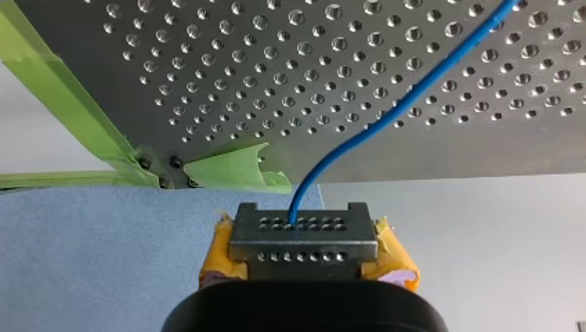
Prompt: Please tell me the depth of the spot at (516, 266) as seen from the camera. Give it in millimetres.
Response: 614

Prompt: Please tell me the depth of the spot at (145, 22) as seen from the camera. Give it in millimetres.
Response: 240

Prompt: Please tell me the depth of the spot at (156, 202) as seen from the camera. Give it in millimetres.
Response: 440

Prompt: Please tell me the depth of the spot at (202, 197) as seen from the camera. Give it in millimetres.
Response: 433

Prompt: Please tell me the depth of the spot at (507, 129) as seen from the camera. Give it in millimetres.
Response: 280

Prompt: Please tell me the depth of the spot at (68, 238) as seen from the camera. Give it in millimetres.
Response: 488

